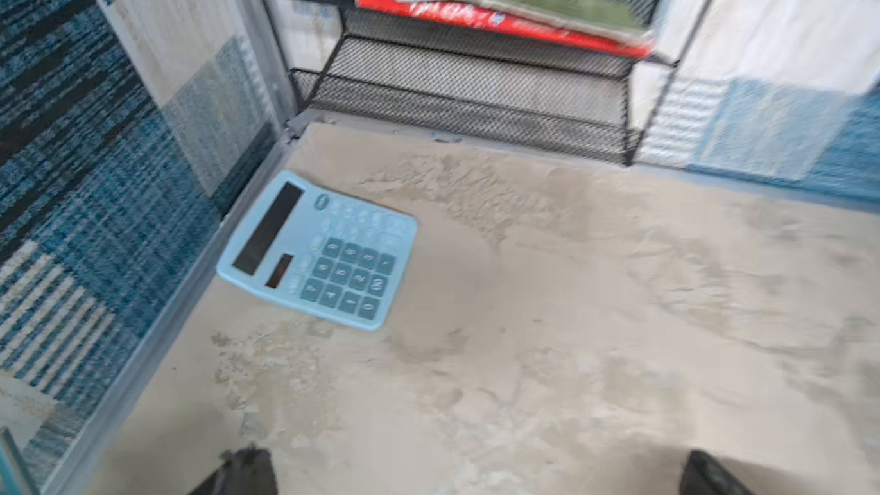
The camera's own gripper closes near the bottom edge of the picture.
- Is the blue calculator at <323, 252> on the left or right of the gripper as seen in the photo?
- Left.
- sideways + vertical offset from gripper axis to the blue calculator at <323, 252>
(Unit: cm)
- Left by 14.5 cm; down by 11.3 cm.
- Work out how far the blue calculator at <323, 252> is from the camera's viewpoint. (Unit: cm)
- 40.4 cm.
